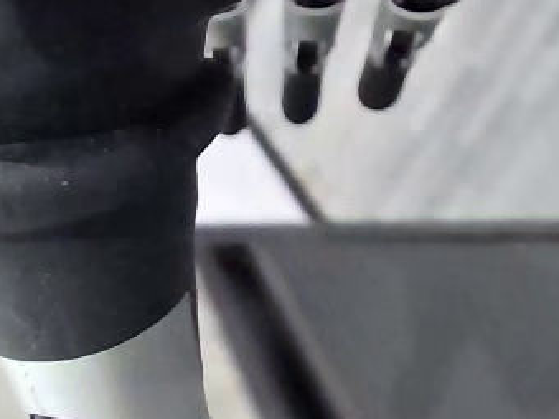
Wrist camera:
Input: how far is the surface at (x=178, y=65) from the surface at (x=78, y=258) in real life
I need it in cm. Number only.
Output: 2.8
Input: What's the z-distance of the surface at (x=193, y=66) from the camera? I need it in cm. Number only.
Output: 6.3
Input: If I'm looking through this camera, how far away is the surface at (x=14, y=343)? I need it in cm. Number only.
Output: 7.3
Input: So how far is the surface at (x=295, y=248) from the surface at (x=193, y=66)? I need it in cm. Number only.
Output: 22.6
